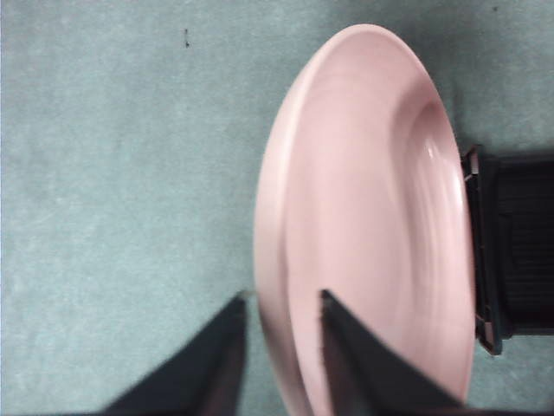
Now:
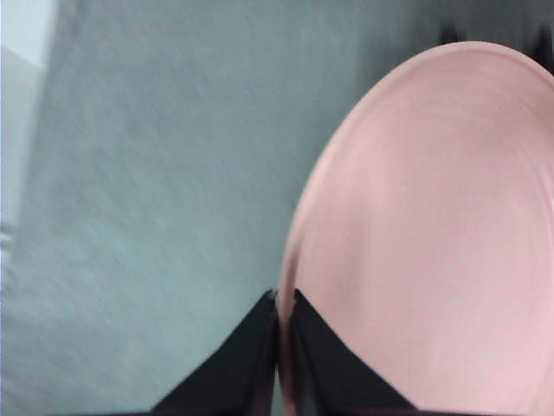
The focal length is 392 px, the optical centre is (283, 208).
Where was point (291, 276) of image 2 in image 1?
moved
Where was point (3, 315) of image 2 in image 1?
out of view
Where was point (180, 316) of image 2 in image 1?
out of view
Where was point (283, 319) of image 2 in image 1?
on the gripper
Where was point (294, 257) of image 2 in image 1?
moved
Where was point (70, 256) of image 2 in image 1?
out of view
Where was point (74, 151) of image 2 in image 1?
out of view
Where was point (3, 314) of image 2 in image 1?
out of view
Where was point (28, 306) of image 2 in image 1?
out of view
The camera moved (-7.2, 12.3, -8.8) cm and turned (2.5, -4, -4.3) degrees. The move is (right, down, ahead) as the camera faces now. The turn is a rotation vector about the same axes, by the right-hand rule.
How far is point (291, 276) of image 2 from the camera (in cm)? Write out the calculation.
In image 1: it moved, so can't triangulate
Depth by eye ≈ 13.3 cm
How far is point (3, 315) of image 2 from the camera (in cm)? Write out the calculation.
In image 1: out of view, so can't triangulate
Depth by eye ≈ 43.9 cm
